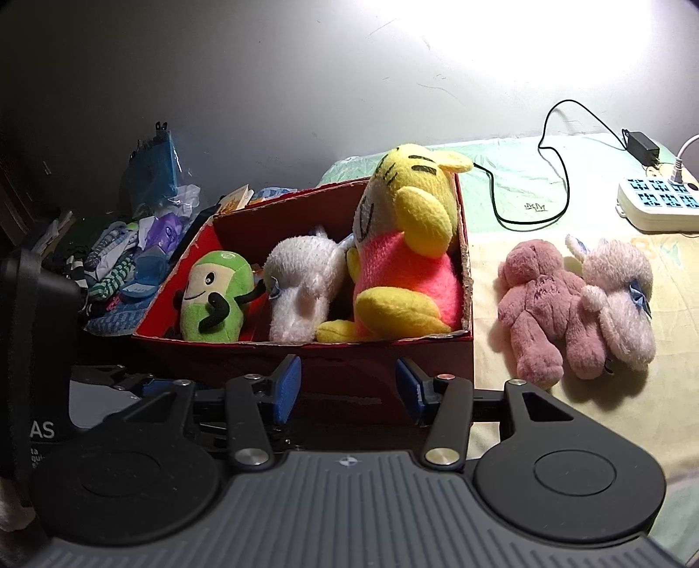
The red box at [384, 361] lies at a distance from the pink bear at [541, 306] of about sixteen centimetres.
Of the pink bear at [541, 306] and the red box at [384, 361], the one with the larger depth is the pink bear.
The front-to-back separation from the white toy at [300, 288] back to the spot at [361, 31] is twenty-three centimetres.
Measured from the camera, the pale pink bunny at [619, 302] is twenty centimetres away.
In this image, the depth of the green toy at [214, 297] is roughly twenty-seven centimetres.
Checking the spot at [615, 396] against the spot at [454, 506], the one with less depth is the spot at [454, 506].
